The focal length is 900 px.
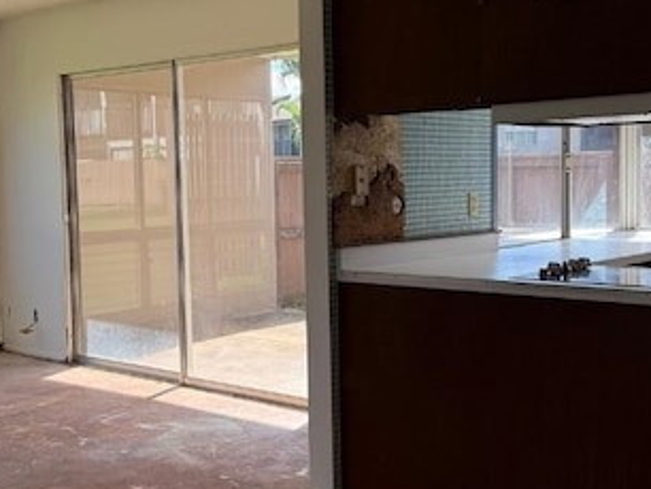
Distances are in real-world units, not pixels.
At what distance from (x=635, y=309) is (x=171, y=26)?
3.67 meters

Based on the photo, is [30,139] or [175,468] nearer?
[175,468]

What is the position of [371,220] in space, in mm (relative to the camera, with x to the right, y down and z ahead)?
(187, -101, 3649)

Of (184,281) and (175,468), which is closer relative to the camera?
(175,468)

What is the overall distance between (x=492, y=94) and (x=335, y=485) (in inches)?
64.9

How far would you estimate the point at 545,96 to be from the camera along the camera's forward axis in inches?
113

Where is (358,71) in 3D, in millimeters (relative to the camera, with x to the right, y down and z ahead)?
(126, -660, 3394)

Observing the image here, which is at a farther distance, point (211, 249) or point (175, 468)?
point (211, 249)

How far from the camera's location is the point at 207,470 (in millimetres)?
4022

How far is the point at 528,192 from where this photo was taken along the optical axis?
5004 mm

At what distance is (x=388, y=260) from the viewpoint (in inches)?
146

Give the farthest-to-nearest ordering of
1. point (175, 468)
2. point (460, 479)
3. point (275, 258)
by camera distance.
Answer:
point (275, 258)
point (175, 468)
point (460, 479)

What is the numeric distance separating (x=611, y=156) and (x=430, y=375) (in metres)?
2.73

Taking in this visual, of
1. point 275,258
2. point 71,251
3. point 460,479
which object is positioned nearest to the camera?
point 460,479

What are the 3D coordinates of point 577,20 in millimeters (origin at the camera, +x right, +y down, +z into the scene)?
(786, -700, 2778)

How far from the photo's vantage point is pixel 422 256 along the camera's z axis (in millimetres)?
3910

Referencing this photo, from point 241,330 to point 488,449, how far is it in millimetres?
2662

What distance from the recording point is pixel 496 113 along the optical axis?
10.2ft

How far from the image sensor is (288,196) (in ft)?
17.0

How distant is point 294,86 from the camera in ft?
16.8

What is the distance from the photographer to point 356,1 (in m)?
3.38

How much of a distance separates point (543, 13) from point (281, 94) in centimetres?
251

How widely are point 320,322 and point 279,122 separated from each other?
1.98m
